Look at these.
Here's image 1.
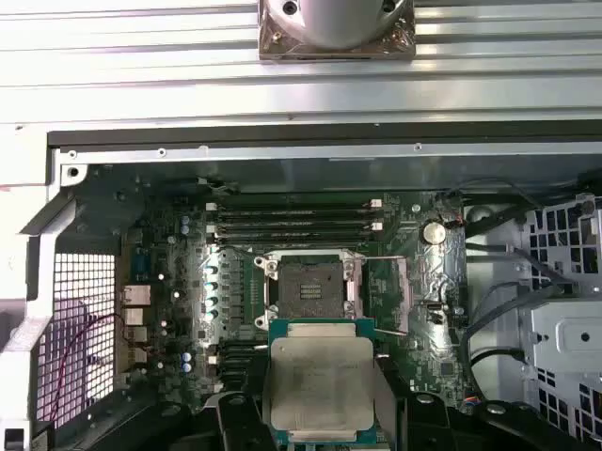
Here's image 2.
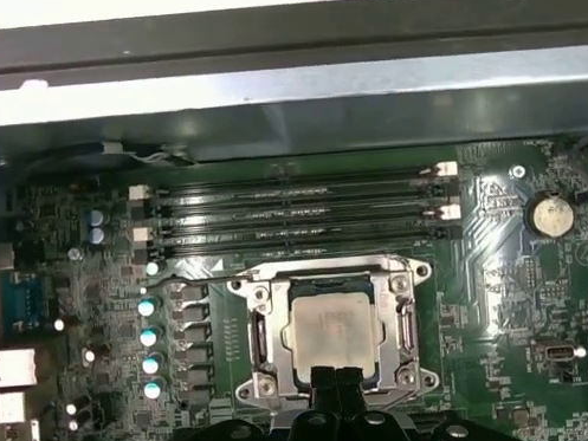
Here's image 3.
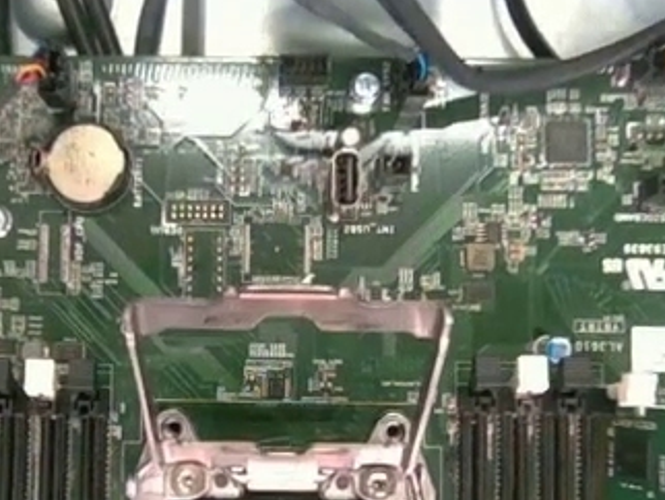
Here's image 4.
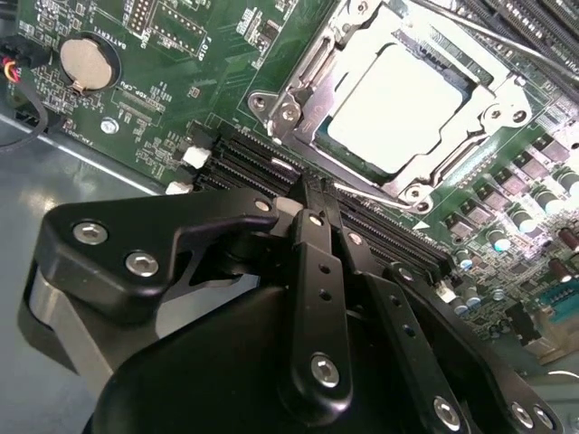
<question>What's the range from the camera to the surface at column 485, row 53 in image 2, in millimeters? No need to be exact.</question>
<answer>88 millimetres</answer>
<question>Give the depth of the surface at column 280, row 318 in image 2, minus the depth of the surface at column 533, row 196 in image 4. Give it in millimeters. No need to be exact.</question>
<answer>62 millimetres</answer>
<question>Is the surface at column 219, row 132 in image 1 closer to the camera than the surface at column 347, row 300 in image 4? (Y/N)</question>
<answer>N</answer>
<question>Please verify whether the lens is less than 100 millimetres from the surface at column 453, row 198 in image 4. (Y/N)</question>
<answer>N</answer>
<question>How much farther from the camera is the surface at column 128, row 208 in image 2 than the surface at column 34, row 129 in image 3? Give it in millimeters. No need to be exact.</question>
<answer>32 millimetres</answer>
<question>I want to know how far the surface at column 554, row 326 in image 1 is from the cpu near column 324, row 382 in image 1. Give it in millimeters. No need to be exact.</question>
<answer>195 millimetres</answer>
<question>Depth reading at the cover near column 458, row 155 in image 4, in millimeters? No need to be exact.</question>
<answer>158 millimetres</answer>
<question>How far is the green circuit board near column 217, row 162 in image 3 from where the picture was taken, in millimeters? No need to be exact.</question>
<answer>212 millimetres</answer>
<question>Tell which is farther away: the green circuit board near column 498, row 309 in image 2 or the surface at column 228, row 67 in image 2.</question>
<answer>The green circuit board near column 498, row 309 in image 2</answer>
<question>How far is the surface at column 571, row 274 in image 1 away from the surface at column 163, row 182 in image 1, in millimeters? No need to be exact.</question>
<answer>331 millimetres</answer>
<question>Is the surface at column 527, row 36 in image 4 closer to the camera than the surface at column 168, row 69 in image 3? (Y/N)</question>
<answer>Y</answer>
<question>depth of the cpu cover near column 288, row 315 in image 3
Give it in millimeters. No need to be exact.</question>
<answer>204 millimetres</answer>
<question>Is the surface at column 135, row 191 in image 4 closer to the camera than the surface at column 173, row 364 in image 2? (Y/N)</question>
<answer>Y</answer>
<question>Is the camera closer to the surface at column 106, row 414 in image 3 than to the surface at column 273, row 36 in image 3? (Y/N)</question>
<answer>Y</answer>
